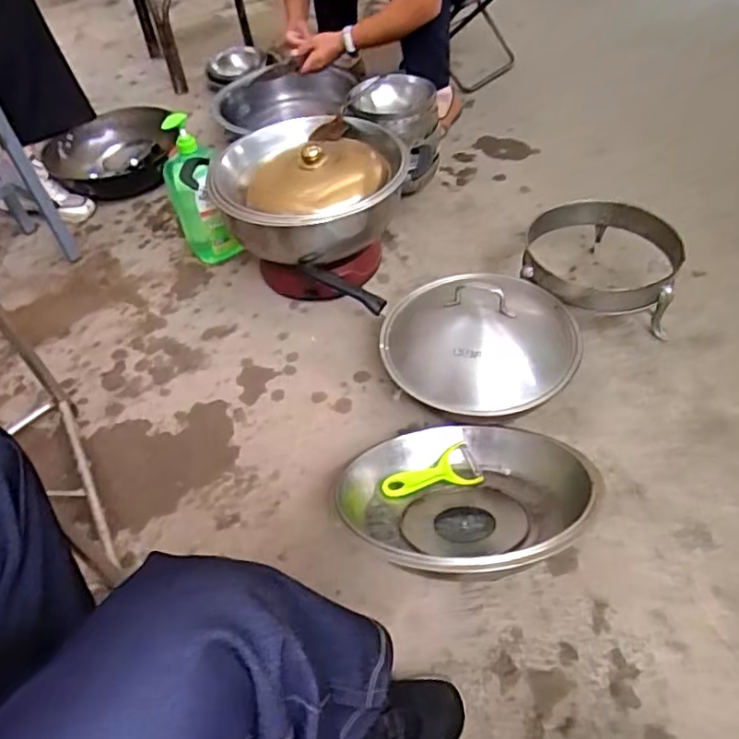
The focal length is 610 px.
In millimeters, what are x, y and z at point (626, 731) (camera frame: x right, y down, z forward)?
(281, 396, 663)

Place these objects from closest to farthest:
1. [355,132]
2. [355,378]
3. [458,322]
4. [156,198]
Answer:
1. [458,322]
2. [355,378]
3. [355,132]
4. [156,198]

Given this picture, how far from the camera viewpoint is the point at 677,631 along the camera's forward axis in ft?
2.390

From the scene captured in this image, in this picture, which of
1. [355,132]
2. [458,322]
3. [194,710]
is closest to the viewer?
[194,710]

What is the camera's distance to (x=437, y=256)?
126.1 cm

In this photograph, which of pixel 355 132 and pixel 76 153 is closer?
pixel 355 132

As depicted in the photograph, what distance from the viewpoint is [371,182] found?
3.536 ft

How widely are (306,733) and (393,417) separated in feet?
2.183

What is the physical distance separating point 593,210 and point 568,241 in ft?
0.481

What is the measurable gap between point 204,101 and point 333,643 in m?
1.785

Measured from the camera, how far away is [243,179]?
1.125m

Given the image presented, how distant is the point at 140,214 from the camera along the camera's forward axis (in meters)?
1.499

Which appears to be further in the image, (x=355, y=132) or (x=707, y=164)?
(x=707, y=164)

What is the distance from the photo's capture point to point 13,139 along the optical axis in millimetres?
1233

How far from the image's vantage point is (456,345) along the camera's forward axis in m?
0.898

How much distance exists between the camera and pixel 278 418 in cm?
100.1

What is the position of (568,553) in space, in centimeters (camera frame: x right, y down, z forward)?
(26.1, 24.1, 79.5)

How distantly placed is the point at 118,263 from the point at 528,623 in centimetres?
114.5

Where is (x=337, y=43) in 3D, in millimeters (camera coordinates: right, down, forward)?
(-76, -780, 1450)

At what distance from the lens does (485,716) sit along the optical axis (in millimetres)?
682

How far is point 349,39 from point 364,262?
66.6cm

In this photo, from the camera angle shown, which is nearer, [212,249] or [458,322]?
[458,322]

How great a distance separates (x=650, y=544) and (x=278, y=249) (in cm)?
73.4
